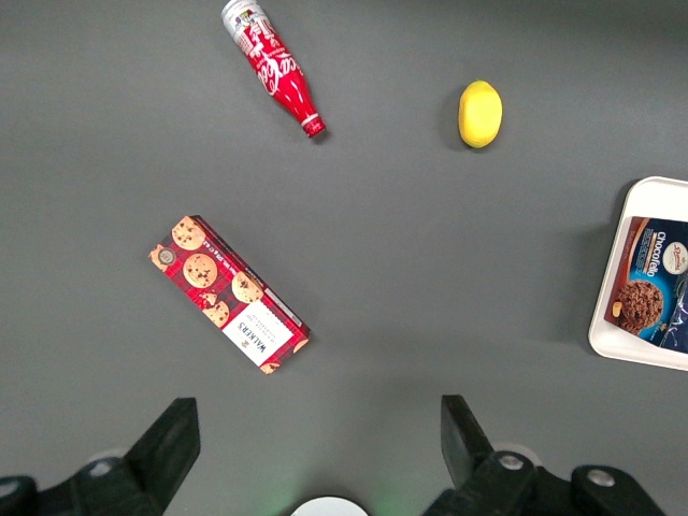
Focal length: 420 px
What's the camera depth reading for the spot at pixel [80, 291]? Write numbers in words. Fifty-eight centimetres.
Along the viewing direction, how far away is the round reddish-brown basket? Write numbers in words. Not in frame.
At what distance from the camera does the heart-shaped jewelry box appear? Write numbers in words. Not found.
Give the pixel coordinates of the tray. [647, 194]
What's the camera depth reading for the lemon? Write numbers in words. Fifty centimetres.
Of the red Coca-Cola bottle and the spot at pixel [204, 384], which lies nearer to the camera? The red Coca-Cola bottle.
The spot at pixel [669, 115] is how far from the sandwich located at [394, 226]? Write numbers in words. Sandwich not visible.
Locate any box with one point. [653, 284]
